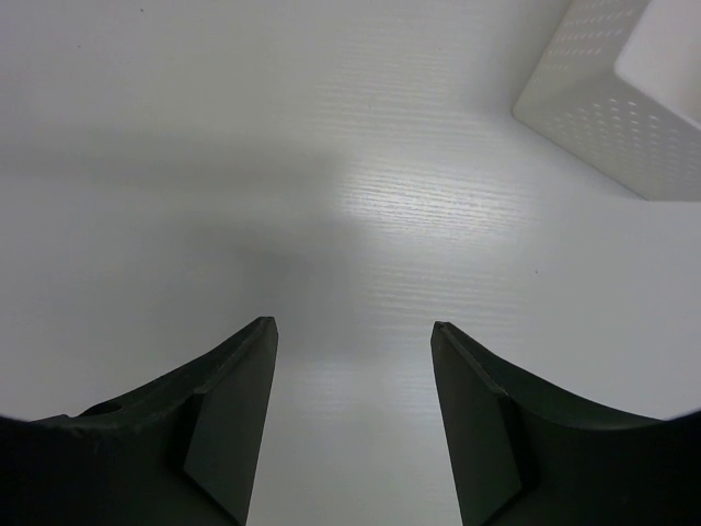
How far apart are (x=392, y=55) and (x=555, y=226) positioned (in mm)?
153

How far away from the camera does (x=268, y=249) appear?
275mm

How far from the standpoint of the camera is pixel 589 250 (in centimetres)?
29.1

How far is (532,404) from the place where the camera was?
7.5 centimetres

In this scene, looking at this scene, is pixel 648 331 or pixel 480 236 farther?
pixel 648 331

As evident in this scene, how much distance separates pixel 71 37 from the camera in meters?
0.247

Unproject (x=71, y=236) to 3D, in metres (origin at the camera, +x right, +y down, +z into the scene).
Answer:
(-0.178, -0.020, 0.265)

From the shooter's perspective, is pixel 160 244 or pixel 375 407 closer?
pixel 160 244

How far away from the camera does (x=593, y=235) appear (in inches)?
11.41

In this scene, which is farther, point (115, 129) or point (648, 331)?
point (648, 331)

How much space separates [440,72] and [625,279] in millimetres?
189

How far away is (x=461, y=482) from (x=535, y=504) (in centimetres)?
4.4

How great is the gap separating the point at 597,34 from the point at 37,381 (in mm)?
380

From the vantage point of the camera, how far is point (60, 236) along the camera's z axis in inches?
10.41

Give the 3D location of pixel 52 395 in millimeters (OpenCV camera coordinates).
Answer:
(-202, 83, 280)

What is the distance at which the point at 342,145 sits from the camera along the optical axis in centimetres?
26.8

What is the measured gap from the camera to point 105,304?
0.896 feet
